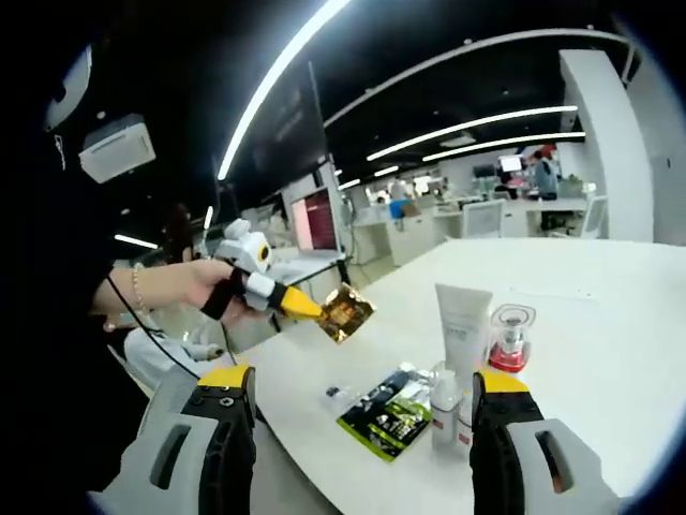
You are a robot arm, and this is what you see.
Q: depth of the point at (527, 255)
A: 656 mm
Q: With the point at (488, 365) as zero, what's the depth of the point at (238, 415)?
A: -106 mm
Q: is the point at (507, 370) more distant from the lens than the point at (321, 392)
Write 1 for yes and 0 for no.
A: 0
